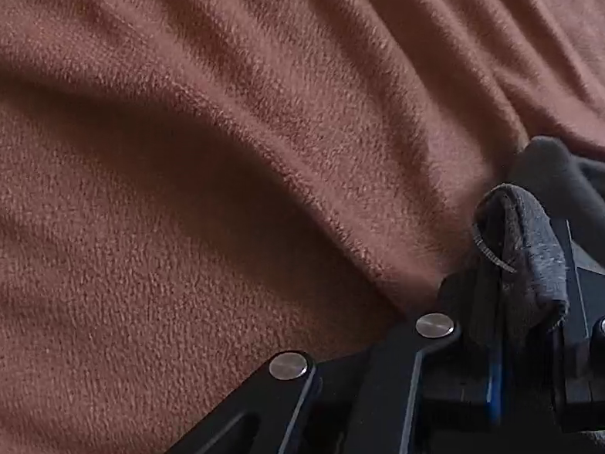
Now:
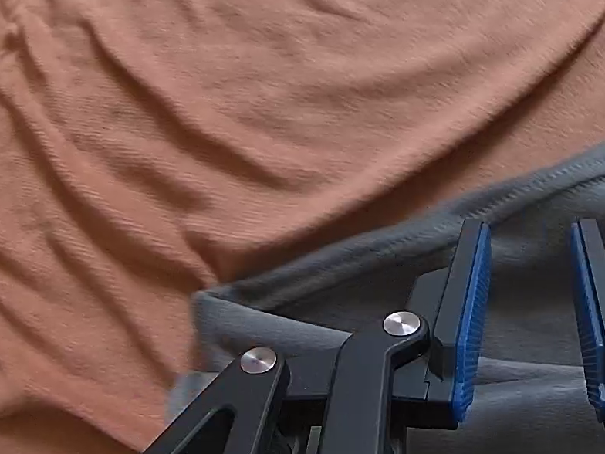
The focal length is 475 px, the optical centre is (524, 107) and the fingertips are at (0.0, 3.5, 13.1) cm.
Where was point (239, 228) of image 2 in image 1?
[554, 111]
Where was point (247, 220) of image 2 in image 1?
[562, 110]
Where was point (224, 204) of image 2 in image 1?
[545, 84]
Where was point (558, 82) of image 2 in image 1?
out of view
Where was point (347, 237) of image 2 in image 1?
out of view
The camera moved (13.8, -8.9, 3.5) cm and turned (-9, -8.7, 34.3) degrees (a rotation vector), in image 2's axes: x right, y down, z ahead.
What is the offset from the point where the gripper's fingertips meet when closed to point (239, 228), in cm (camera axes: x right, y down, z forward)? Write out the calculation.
Same point in image 1: (554, 111)
Lens distortion: too large to triangulate
Estimated depth: about 15.3 cm
Right of the camera: about -10.9 cm
Down from the camera: about 4.6 cm
Offset = (right, down, depth) - fingertips = (-10.9, 4.6, 15.3) - (0.0, 3.5, 13.1) = (-10.9, 1.1, 2.2) cm
Between the fingers? no
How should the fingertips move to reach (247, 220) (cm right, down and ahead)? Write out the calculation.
Same point in image 1: (562, 110)
Lens distortion: too large to triangulate
Estimated depth: about 15.6 cm
Right of the camera: about -10.6 cm
Down from the camera: about 4.3 cm
Offset = (right, down, depth) - fingertips = (-10.6, 4.3, 15.6) - (0.0, 3.5, 13.1) = (-10.6, 0.8, 2.5) cm
Between the fingers? no
